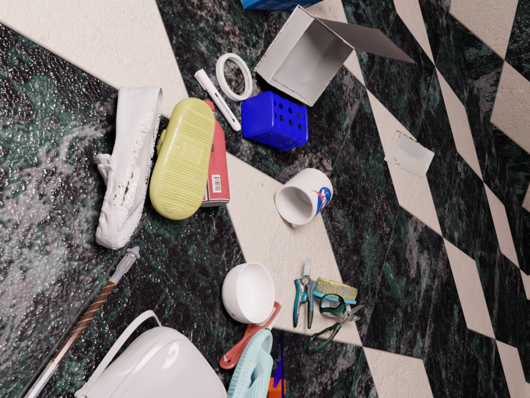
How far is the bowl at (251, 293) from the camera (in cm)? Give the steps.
Opposite edges: (248, 262), (248, 324)
Physical span across the view ≈ 10.7 cm
Span in pixels = 324 - 262 = 62 px
Focal length ≈ 510 px
Depth = focal length * physical span / span in pixels = 510 * 10.7 / 62 = 88.0 cm
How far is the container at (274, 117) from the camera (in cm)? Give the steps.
Opposite edges: (241, 120), (307, 120)
Physical span across the view ≈ 13.3 cm
Span in pixels = 307 - 241 = 66 px
Depth = focal length * physical span / span in pixels = 510 * 13.3 / 66 = 102.8 cm
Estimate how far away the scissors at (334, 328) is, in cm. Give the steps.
Opposite edges: (334, 293), (310, 354)
Physical span across the view ≈ 14.3 cm
Span in pixels = sqrt((334 - 310)^2 + (354 - 293)^2) = 66 px
Depth = focal length * physical span / span in pixels = 510 * 14.3 / 66 = 110.5 cm
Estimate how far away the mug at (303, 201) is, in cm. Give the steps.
Opposite edges: (282, 218), (325, 174)
Physical span across the view ≈ 12.9 cm
Span in pixels = sqrt((325 - 282)^2 + (218 - 174)^2) = 62 px
Depth = focal length * physical span / span in pixels = 510 * 12.9 / 62 = 106.1 cm
